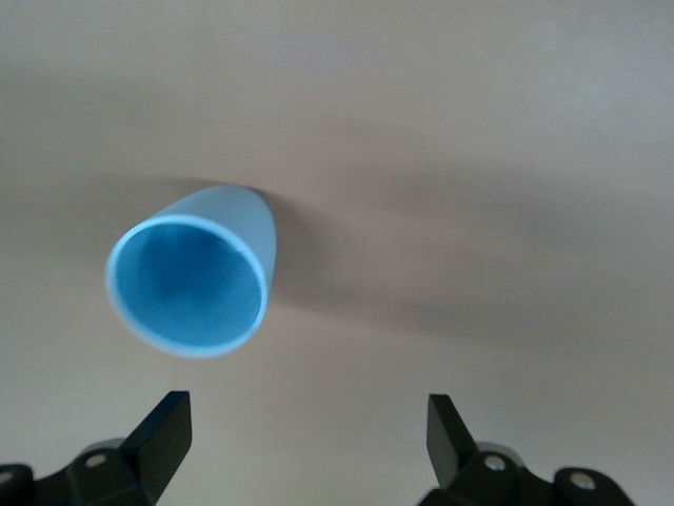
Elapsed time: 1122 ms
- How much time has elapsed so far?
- The elapsed time is 1122 ms.
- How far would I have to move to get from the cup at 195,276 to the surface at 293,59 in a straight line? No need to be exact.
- 0.15 m.
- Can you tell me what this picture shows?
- A light blue cup sits on a plain pale surface, with the two black fingers of a gripper reaching in from the bottom edge.
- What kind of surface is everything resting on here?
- It's a plain, smooth, greyish-beige surface with soft shadows across it.
